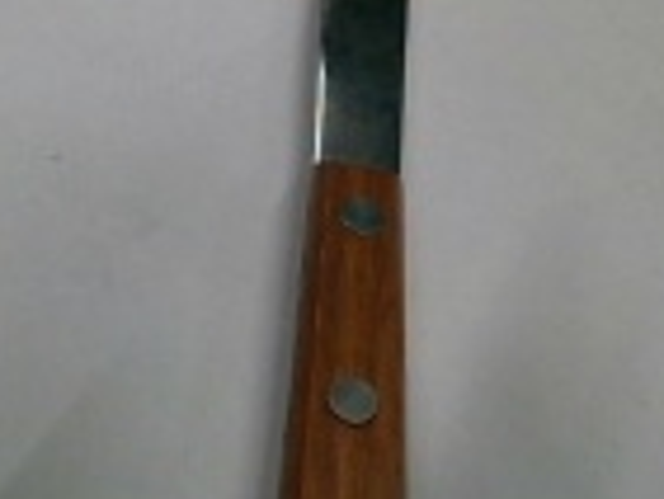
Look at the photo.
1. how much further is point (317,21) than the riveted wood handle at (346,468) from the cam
roughly 0.050 metres
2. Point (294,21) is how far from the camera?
roughly 0.174 metres
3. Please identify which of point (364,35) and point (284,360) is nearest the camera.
point (284,360)
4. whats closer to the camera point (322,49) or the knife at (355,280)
the knife at (355,280)
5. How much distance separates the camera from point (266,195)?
roughly 0.154 metres
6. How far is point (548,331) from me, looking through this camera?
roughly 0.151 metres
